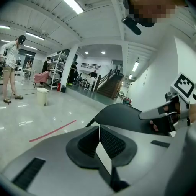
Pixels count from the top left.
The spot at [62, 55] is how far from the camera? Approximately 2.31 metres.
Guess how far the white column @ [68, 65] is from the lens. Approximately 2.62 metres.
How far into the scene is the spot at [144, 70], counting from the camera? Approximately 2.59 metres.
